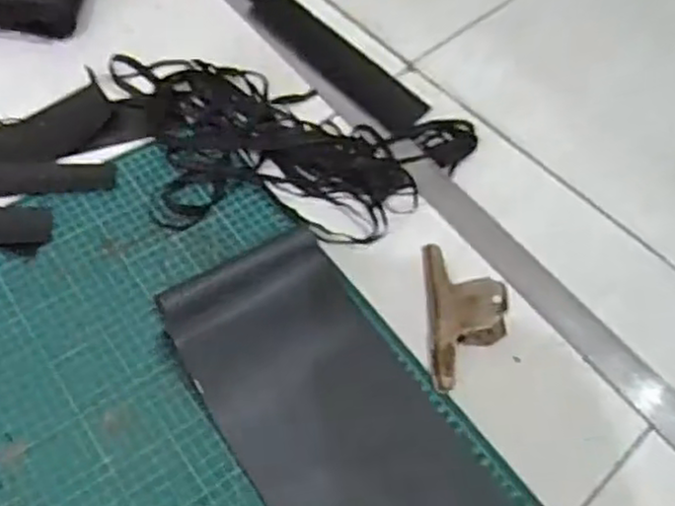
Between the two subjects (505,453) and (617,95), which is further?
(617,95)

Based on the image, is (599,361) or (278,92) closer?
(599,361)

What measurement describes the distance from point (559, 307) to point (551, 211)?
0.099 meters

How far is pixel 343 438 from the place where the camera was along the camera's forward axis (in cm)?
55.4

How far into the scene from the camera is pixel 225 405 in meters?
0.560

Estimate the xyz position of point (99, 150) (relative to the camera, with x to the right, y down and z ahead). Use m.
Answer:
(-0.231, -0.100, 0.648)

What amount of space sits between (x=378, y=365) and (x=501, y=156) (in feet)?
0.866

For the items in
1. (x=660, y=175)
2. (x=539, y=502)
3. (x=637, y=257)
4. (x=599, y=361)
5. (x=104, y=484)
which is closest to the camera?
(x=104, y=484)

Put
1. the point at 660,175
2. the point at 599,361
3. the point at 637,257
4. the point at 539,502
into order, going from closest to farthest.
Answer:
the point at 539,502 → the point at 599,361 → the point at 637,257 → the point at 660,175

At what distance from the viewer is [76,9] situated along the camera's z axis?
720mm

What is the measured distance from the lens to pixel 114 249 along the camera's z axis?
598 millimetres

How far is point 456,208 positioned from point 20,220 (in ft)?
1.344

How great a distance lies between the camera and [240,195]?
65.6 centimetres

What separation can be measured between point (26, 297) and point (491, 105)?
65.3 cm

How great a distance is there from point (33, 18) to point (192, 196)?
27.8 cm

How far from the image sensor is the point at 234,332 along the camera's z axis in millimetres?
571

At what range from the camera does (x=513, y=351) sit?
0.632 metres

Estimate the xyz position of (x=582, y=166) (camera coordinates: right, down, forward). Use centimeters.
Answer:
(28.5, -10.4, 90.7)

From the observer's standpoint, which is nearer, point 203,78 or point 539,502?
point 539,502

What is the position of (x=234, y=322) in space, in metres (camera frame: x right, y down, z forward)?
(-0.087, 0.057, 0.573)

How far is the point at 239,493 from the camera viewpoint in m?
0.510

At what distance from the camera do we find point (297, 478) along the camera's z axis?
0.545 metres

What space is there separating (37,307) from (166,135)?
214 millimetres
